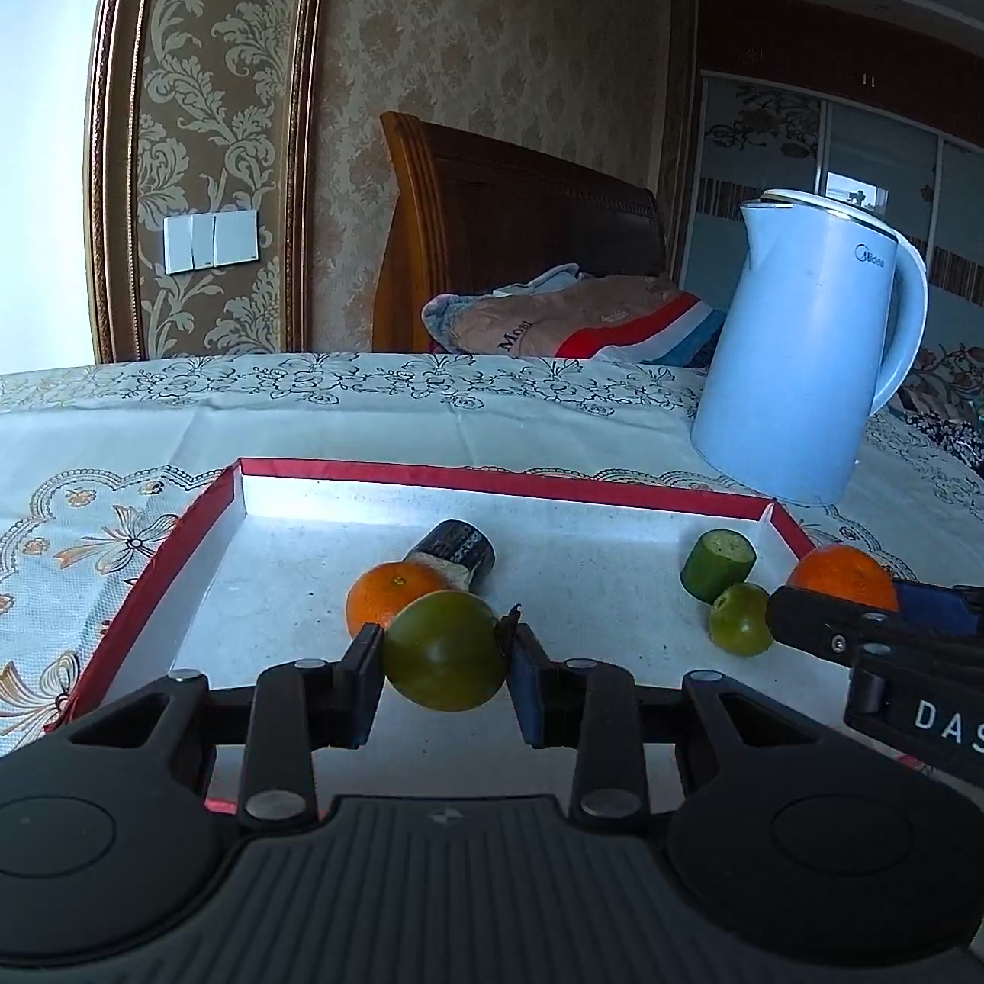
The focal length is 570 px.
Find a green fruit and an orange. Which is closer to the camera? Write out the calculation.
Green fruit: pixel (444, 661), depth ≈ 13.4 cm
Orange: pixel (384, 590), depth ≈ 21.7 cm
Depths: 13.4 < 21.7
Closer to the camera: green fruit
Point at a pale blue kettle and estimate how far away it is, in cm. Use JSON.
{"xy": [800, 369], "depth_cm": 35.4}
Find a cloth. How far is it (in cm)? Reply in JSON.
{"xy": [3, 510], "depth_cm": 28.5}
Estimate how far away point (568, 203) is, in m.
1.608
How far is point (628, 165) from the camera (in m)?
2.085
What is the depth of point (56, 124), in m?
0.517
